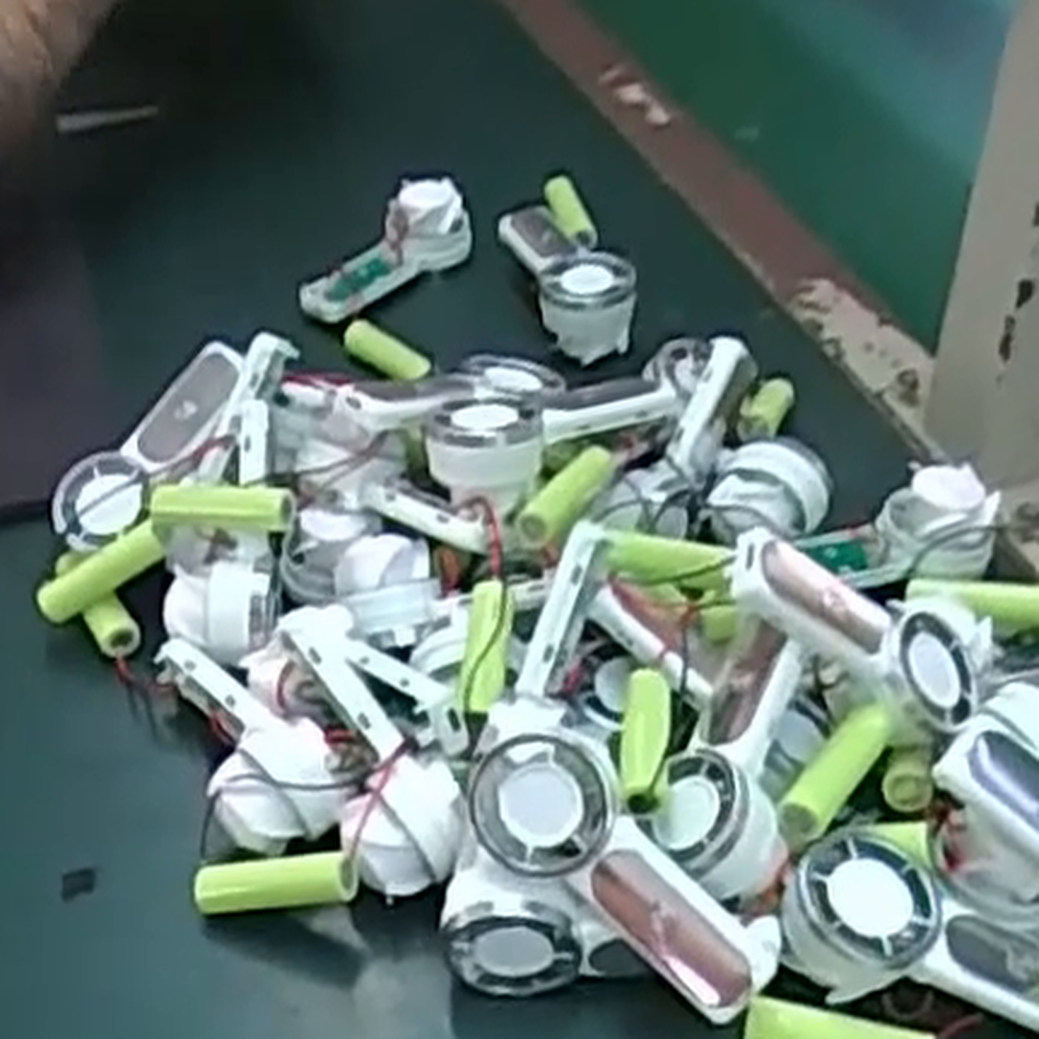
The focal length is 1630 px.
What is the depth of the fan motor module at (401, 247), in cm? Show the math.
Edges: (298, 296), (467, 210)
Physical size ~ 8.9 cm
Apparent size = sqrt((467 - 298)**2 + (296 - 210)**2) = 190 px
Distance from the camera = focal length * physical size / apparent size = 1630 * 8.9 / 190 = 76.4 cm
